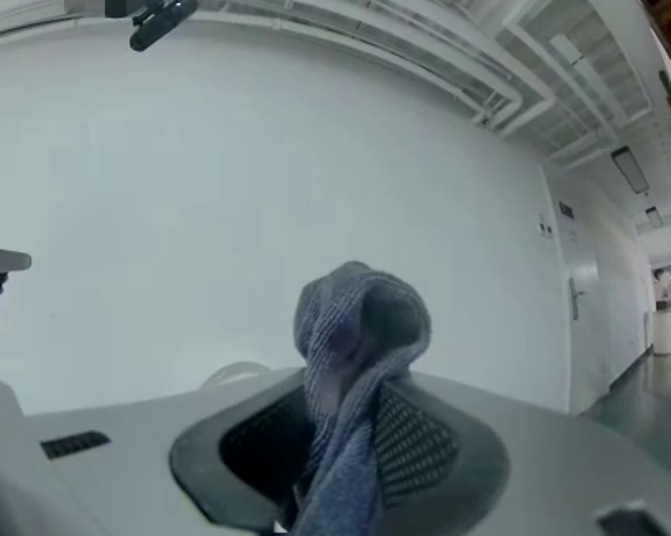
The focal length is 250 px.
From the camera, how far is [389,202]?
1.034 meters

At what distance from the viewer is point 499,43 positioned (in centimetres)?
98.1

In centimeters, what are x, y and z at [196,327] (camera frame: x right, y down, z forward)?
(-43.0, 18.7, 70.9)

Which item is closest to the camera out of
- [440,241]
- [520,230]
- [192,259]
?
[192,259]

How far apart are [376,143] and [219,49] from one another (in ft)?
3.101

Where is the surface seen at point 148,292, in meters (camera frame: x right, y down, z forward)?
(-0.591, 0.086, 0.684)

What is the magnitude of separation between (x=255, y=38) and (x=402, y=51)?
0.893 metres

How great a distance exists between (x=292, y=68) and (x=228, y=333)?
4.120 ft

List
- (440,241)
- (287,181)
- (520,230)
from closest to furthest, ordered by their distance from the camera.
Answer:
(287,181), (440,241), (520,230)

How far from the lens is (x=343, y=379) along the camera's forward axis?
97mm

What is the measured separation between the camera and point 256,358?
75.0cm

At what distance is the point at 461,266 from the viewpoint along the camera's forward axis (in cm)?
110.2

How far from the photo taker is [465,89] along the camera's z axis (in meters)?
1.288

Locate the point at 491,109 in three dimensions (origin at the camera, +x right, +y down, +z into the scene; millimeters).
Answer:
(1066, -1075, 1321)

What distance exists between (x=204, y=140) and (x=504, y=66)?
1.678 m

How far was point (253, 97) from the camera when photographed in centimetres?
92.7

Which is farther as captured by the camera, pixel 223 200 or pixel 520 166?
pixel 520 166

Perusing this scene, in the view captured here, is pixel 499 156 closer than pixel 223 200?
No

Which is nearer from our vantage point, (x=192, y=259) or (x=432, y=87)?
(x=192, y=259)

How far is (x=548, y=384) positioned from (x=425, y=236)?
1.302 m

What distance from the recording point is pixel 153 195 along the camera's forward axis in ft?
2.420

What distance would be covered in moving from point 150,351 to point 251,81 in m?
1.169

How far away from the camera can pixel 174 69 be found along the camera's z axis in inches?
32.59
